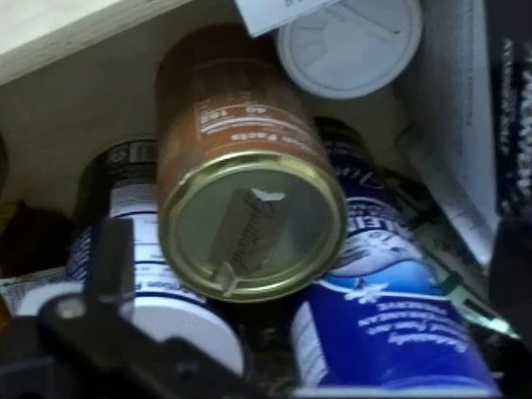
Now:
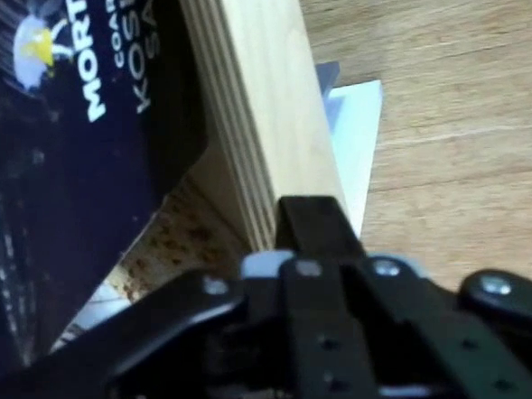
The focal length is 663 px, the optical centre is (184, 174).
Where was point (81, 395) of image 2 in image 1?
on the gripper
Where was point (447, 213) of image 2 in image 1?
hidden
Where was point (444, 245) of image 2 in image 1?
hidden
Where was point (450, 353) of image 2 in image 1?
on the gripper
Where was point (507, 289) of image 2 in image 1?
on the gripper
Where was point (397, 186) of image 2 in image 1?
hidden
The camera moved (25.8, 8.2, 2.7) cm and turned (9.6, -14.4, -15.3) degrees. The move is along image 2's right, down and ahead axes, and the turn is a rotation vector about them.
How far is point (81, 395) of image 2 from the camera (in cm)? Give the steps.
Match in image 1: it moves with the camera, so can't triangulate
Depth ≈ 9.3 cm
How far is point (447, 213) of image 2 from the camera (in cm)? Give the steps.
Match in image 1: hidden, so can't triangulate
Depth ≈ 151.2 cm
